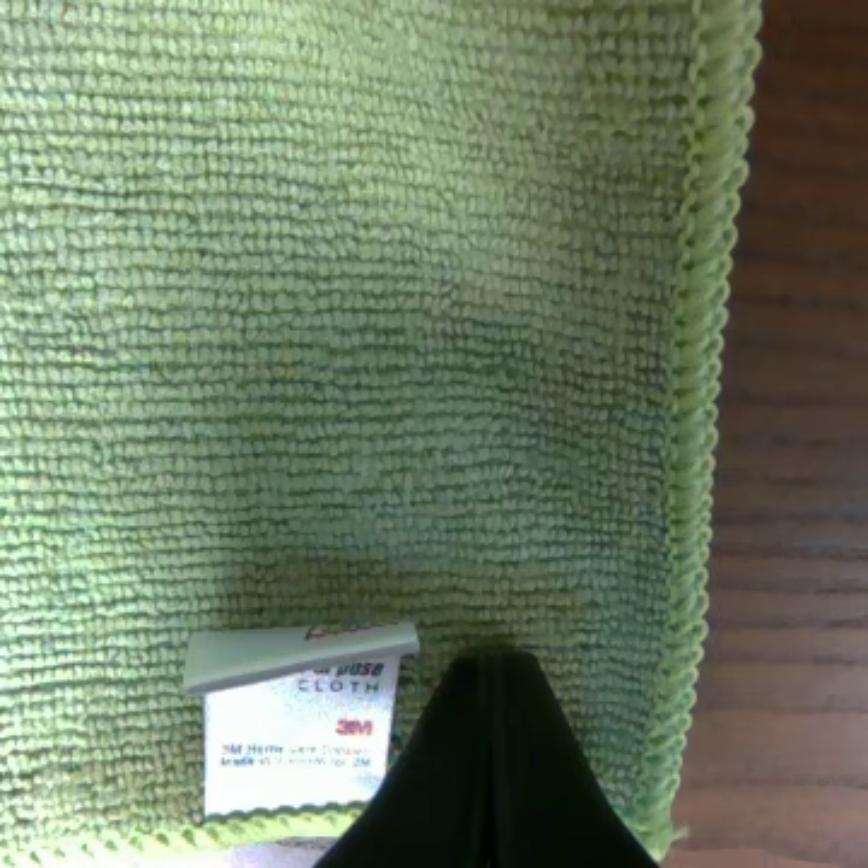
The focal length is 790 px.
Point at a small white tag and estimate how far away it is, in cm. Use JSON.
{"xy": [295, 726], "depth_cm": 8.9}
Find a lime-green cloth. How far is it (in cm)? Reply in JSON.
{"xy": [220, 280], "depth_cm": 7.8}
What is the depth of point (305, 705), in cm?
8.8
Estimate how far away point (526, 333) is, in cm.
8.3
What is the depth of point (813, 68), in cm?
8.9
